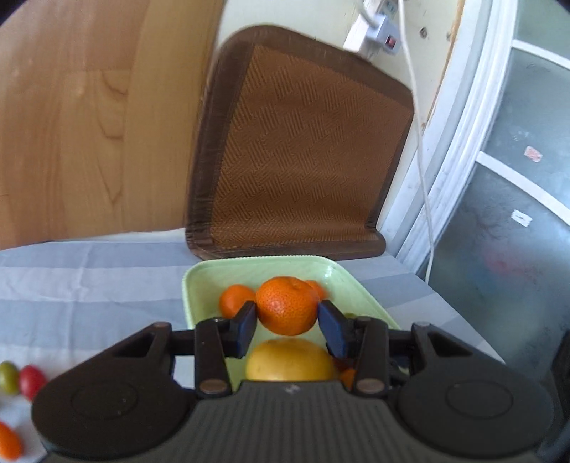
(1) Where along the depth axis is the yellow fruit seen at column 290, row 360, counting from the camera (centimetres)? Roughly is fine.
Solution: 16 centimetres
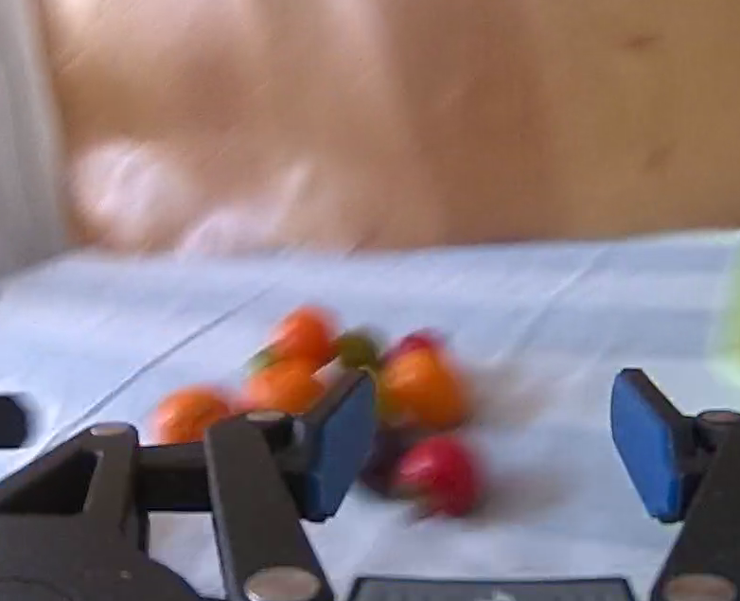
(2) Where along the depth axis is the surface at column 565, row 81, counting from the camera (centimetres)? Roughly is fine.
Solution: 46 centimetres
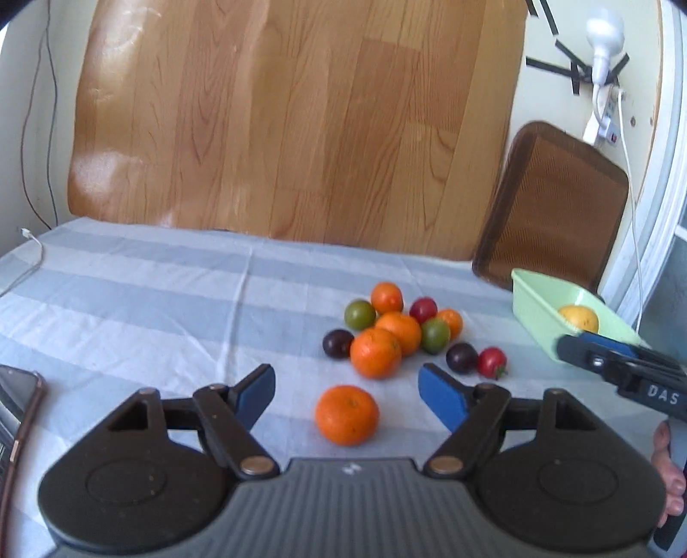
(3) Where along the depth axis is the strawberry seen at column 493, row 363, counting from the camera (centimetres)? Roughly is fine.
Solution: 26 centimetres
